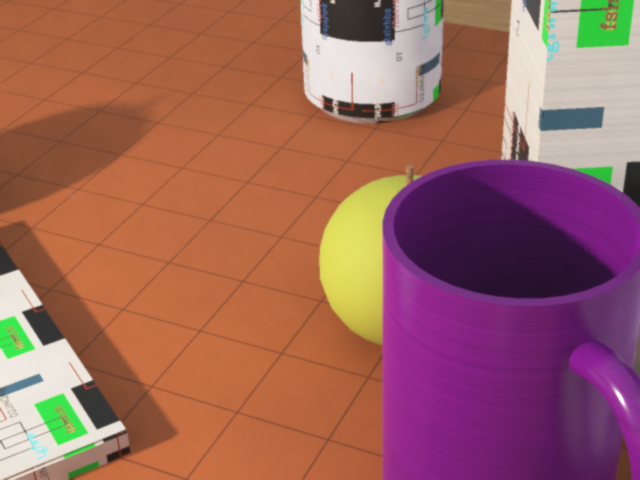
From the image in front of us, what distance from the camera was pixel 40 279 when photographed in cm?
46.7

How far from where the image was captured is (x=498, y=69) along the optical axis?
61.5 cm

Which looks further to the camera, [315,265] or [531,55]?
[315,265]

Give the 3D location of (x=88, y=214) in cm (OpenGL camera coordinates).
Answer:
(-10.2, 1.1, -50.7)

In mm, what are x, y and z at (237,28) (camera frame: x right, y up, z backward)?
(-48, 123, -671)

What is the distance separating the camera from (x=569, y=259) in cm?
34.6

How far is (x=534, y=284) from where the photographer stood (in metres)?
0.358

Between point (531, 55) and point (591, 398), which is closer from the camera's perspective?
point (591, 398)

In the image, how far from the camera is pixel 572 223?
0.339 meters

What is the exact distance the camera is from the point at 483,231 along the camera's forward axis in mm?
350

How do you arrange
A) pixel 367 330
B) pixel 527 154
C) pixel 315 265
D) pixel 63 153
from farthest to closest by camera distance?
pixel 63 153 > pixel 315 265 > pixel 527 154 > pixel 367 330

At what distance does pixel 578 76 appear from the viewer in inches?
15.64

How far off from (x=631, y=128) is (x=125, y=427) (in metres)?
0.206

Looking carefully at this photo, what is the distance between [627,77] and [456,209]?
9.8cm

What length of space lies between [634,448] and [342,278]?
145mm

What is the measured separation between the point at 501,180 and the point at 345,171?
0.644 feet

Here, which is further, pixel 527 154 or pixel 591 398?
pixel 527 154

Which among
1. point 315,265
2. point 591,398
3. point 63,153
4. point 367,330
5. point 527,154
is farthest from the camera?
point 63,153

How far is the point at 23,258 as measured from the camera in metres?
0.480

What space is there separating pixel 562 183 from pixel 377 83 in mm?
228

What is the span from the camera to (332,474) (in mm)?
372

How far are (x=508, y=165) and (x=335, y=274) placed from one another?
0.087 meters

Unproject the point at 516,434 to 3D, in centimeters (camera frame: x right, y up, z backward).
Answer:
(5.2, -5.1, -30.4)
